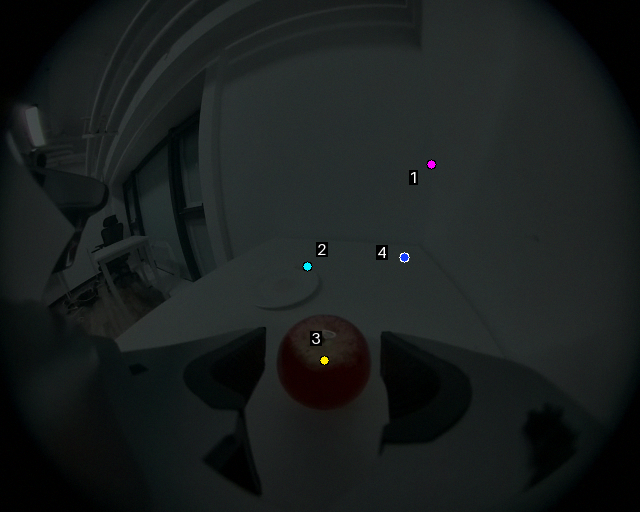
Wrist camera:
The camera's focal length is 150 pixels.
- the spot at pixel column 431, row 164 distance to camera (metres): 0.402
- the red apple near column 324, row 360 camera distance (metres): 0.050
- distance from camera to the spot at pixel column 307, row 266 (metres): 0.384
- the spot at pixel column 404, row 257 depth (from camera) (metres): 0.420
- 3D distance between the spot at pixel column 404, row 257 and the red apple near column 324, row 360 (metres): 0.445
